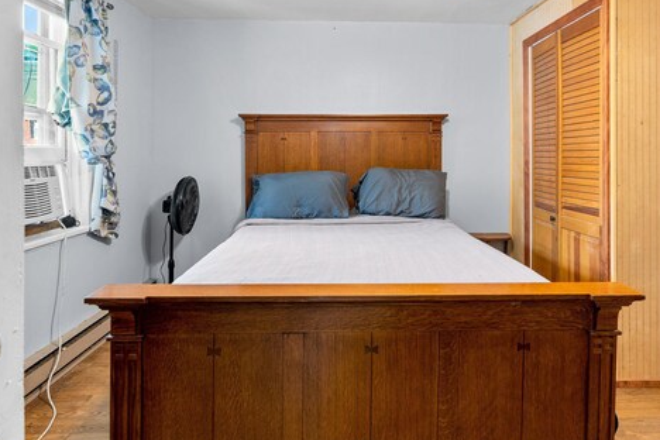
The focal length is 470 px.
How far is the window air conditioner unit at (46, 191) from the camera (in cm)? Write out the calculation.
Edge pixels: (44, 165), (44, 222)
Actual span ≈ 29.8 cm
Apparent span = 222 − 165 = 57 px
Distance = focal length × actual span ÷ apparent span = 470 × 29.8 ÷ 57 = 245.7 cm
